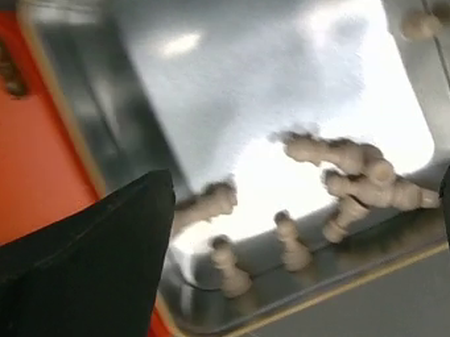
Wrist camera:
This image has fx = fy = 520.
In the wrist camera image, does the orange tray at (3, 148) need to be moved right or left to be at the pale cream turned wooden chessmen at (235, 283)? Right.
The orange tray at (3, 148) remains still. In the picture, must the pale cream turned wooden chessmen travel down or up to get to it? Up.
